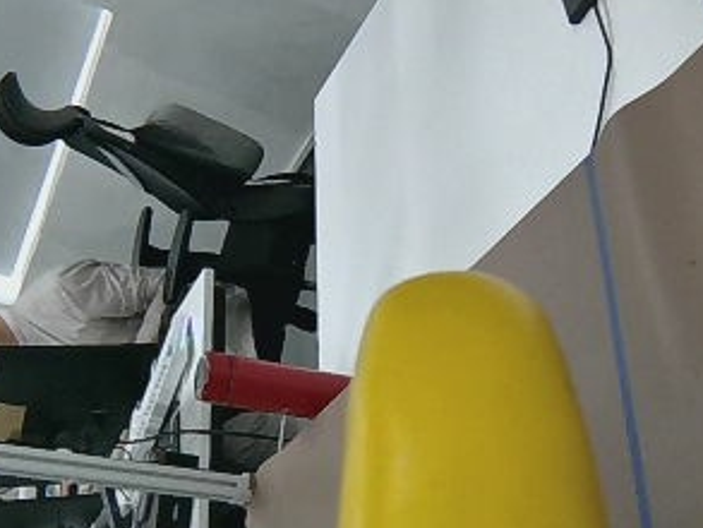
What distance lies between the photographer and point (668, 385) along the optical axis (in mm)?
746

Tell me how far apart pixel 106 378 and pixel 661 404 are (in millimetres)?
1620

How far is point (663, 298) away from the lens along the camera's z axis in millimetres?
771

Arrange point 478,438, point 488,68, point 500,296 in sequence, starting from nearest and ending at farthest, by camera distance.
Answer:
1. point 478,438
2. point 500,296
3. point 488,68

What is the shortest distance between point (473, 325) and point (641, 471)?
2.067 feet

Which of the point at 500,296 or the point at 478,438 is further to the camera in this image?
the point at 500,296

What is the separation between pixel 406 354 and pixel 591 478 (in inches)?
1.26

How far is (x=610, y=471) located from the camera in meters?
0.786

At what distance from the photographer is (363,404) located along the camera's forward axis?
161 millimetres

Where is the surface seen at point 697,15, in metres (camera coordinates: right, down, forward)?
(0.302, -0.216, 0.985)

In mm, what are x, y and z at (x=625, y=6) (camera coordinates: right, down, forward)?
(265, -248, 1092)

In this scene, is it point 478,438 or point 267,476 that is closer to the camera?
point 478,438

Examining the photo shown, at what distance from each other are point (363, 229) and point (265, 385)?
319 millimetres

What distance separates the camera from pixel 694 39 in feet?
3.220

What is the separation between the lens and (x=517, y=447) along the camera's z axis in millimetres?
147

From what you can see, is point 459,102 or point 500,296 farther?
point 459,102

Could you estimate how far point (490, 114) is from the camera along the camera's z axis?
1.306m

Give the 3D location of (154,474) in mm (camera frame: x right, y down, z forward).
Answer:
(-258, 275, 1440)

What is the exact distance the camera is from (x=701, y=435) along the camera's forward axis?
70.5cm

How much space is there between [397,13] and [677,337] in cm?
98.9

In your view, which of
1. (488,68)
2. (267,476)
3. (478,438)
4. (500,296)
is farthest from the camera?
(267,476)

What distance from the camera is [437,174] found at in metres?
1.403

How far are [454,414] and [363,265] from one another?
1419 millimetres
